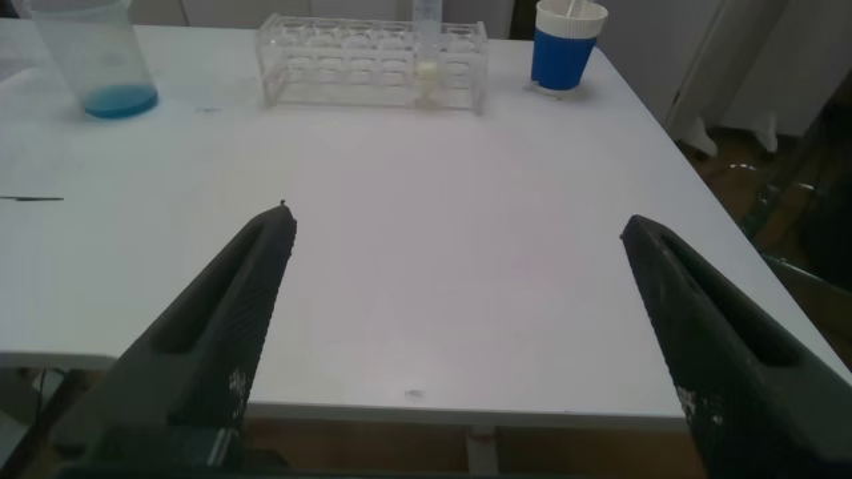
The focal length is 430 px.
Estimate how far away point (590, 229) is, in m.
0.345
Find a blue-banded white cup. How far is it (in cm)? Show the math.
Position in the image: (566, 35)
Opposite edges: (534, 44), (591, 49)
Span in pixels = sqrt((591 - 534)**2 + (49 - 44)**2) = 57 px
Actual span ~ 6.3 cm
Depth = focal length * actual span / span in pixels = 430 * 6.3 / 57 = 47.5 cm
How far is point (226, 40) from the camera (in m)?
0.603
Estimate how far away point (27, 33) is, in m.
0.595
